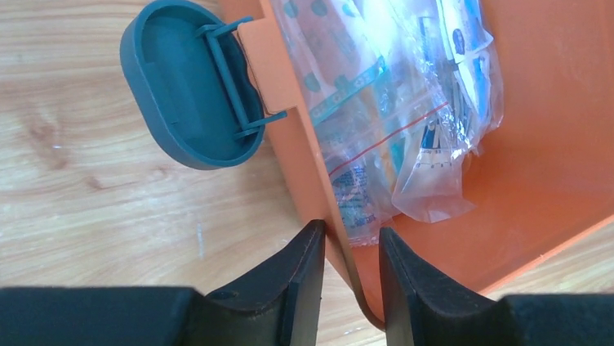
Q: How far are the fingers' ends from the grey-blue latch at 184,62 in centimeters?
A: Something like 8.7cm.
